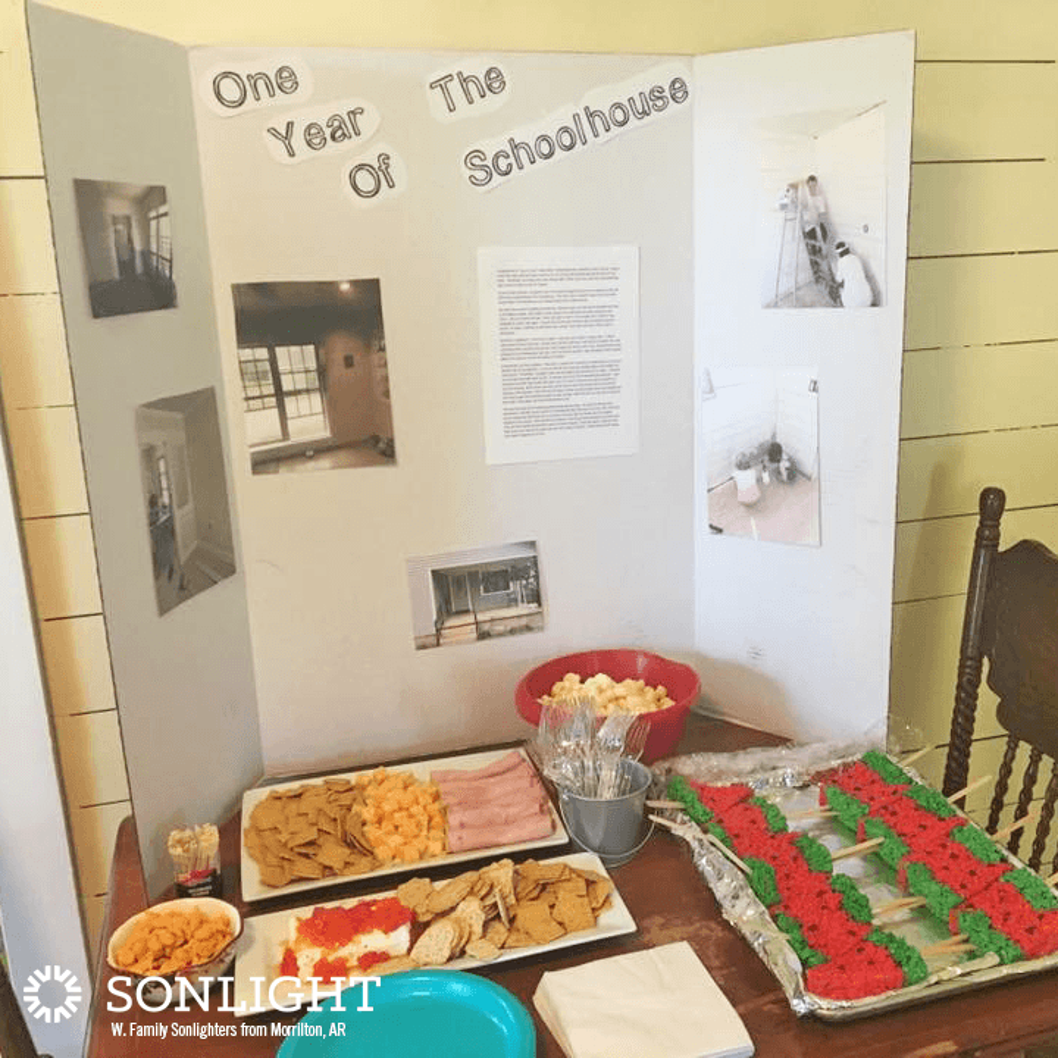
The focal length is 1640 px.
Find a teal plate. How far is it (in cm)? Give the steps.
Pixel: (419, 1020)
Opposite edges: (293, 1029), (528, 1014)
Size in pixels = sqrt((528 - 293)**2 + (1029 - 1014)**2) = 235 px
Physical size ~ 21.9 cm
Distance = focal length * physical size / size in pixels = 1640 * 21.9 / 235 = 152.8 cm
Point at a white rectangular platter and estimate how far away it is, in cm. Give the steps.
Pixel: (291, 997)
Opposite edges: (235, 970), (626, 908)
Size in pixels = sqrt((626 - 235)**2 + (970 - 908)**2) = 396 px
Physical size ~ 39.6 cm
Distance = focal length * physical size / size in pixels = 1640 * 39.6 / 396 = 164.0 cm
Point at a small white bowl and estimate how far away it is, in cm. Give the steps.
Pixel: (188, 970)
Opposite edges: (116, 973), (241, 922)
Size in pixels = sqrt((241 - 116)**2 + (973 - 922)**2) = 135 px
Physical size ~ 13.2 cm
Distance = focal length * physical size / size in pixels = 1640 * 13.2 / 135 = 160.4 cm
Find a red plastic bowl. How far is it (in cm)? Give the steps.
Pixel: (620, 672)
Opposite edges: (526, 675), (694, 701)
Size in pixels = sqrt((694 - 526)**2 + (701 - 675)**2) = 170 px
Physical size ~ 21.0 cm
Distance = focal length * physical size / size in pixels = 1640 * 21.0 / 170 = 202.6 cm
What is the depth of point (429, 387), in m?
1.96
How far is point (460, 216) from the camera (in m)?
1.92
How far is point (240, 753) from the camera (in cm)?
194.9
